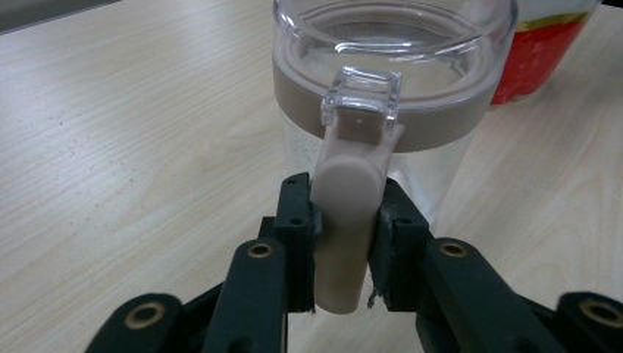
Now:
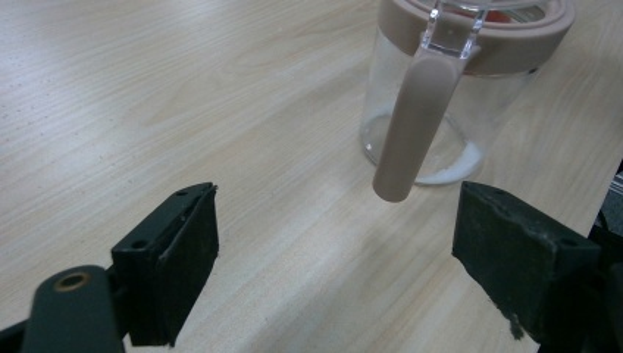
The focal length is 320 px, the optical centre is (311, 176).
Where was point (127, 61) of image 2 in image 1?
[99, 136]
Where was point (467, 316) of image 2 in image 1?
out of view
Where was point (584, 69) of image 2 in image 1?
out of view
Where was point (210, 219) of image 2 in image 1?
on the gripper
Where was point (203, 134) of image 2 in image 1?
[180, 241]
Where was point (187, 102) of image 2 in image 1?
[164, 192]
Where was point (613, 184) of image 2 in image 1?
out of view
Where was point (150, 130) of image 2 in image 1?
[115, 237]
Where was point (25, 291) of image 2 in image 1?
out of view
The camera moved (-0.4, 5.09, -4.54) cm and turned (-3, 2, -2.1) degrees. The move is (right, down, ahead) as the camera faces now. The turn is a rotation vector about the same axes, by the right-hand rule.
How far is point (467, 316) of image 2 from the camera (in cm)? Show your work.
In image 1: out of view, so can't triangulate
Depth by eye ≈ 14.3 cm
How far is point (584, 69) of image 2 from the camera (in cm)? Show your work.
In image 1: out of view, so can't triangulate
Depth by eye ≈ 28.6 cm
